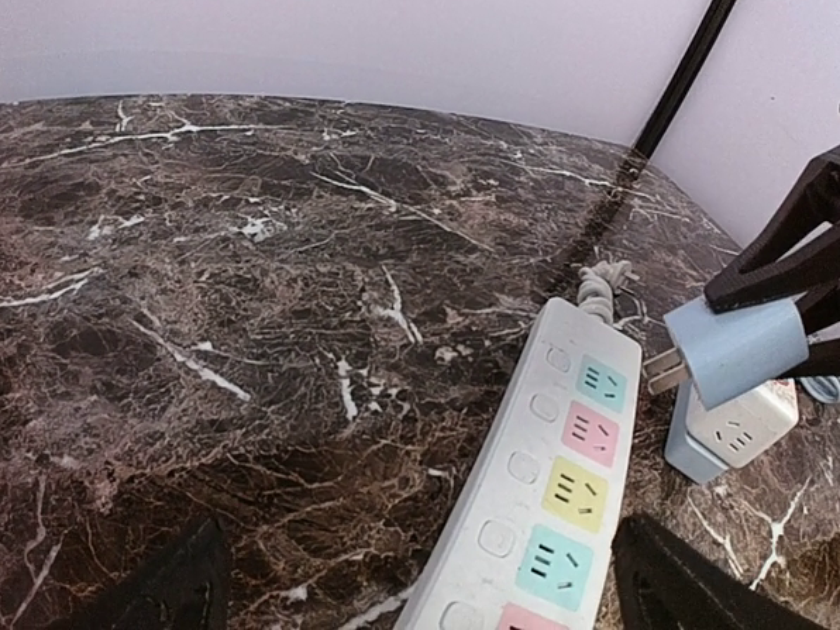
Q1. Please determine the vector pointing from the gripper's fingertips to the white power strip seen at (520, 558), with components in cm along the camera axes (x forward, y left, z up).
A1. (9.1, -4.2, -6.0)

